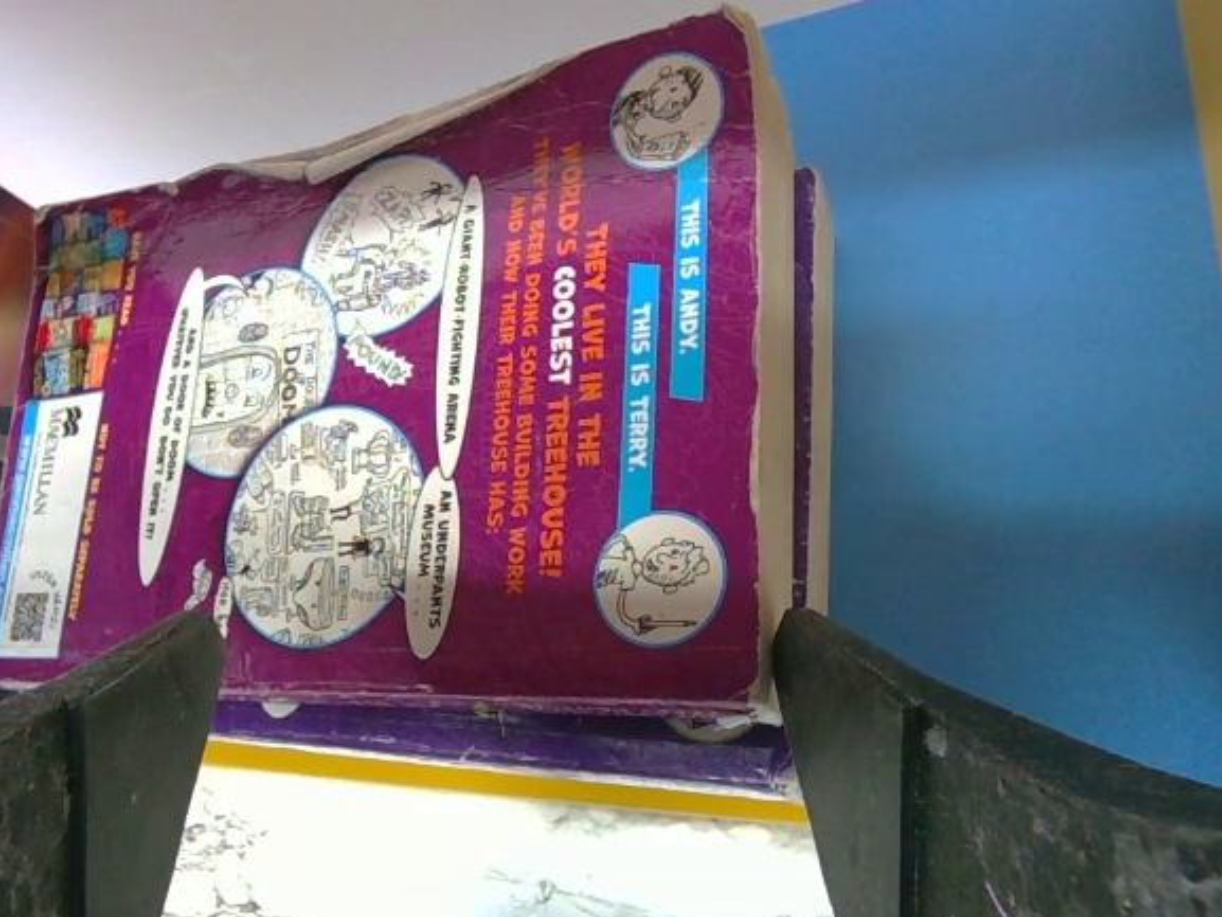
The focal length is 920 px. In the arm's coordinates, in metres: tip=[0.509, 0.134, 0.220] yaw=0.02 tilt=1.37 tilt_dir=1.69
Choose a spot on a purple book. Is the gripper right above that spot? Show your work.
Purple book: at (403, 433)
Where the gripper would land: (527, 652)
Error right in the image ≈ -0.024 m
Error up in the image ≈ 0.047 m
Image right, in the arm's axes = (cos(yaw), sin(yaw)) = (cos(0.02), sin(0.02)) = (1.000, 0.020)
Image up, in the arm's axes = (-sin(yaw), cos(yaw)) = (-0.020, 1.000)
Move = error right × image right + error up × image up = -0.024 × (1.000, 0.020) + 0.047 × (-0.020, 1.000) = (-0.025, 0.047) m
Target = tip + move = (0.509, 0.134) + (-0.025, 0.047) = (0.484, 0.181) m
Length of the move = √((-0.025)² + 0.047²) = 0.053 m
Lined up (within 0.02 m)? 0.053 ≥ 0.02, so no
